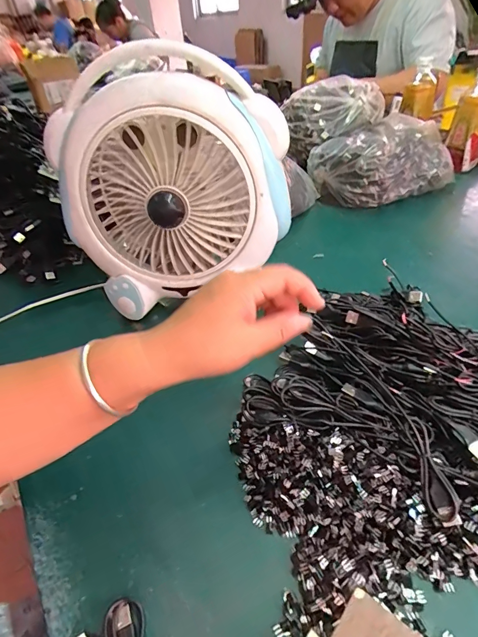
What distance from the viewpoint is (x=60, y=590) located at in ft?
0.869

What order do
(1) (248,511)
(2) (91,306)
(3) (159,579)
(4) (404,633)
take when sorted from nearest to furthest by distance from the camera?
1. (4) (404,633)
2. (3) (159,579)
3. (1) (248,511)
4. (2) (91,306)

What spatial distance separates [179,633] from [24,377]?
19.9 centimetres

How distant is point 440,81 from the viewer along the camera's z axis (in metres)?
0.867

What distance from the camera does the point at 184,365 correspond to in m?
0.261

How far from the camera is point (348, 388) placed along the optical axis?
34.7 cm

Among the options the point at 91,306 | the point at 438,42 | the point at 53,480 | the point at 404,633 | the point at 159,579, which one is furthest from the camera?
the point at 438,42

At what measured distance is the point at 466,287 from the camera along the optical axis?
0.497 m

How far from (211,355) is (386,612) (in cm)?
19.4

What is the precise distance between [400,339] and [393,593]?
8.34 inches

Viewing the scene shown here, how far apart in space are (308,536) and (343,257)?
0.397 m

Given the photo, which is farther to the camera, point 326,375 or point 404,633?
point 326,375

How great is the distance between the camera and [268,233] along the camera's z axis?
42.8 cm

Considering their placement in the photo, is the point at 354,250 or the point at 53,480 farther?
the point at 354,250

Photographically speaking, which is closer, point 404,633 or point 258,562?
point 404,633

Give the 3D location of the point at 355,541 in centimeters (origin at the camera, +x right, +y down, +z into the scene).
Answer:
(8.2, 15.7, 26.5)

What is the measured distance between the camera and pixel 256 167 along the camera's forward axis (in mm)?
383

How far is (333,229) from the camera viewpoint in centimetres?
61.7

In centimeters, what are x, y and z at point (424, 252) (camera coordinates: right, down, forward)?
(27.5, -9.9, 56.0)

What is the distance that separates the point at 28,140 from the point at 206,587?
61.6 cm

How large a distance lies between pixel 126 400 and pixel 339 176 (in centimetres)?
56.1

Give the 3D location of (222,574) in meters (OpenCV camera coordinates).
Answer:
(-0.012, 0.181, 0.266)

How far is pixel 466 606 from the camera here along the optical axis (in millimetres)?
241
